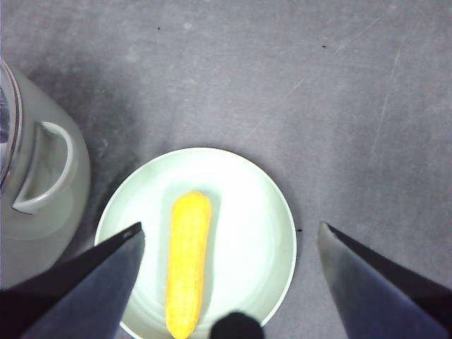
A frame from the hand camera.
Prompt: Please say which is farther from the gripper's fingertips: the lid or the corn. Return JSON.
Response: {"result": "lid"}

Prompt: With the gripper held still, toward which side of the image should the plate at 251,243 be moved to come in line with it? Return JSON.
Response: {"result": "left"}

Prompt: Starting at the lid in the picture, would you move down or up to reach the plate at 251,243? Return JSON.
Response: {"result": "down"}

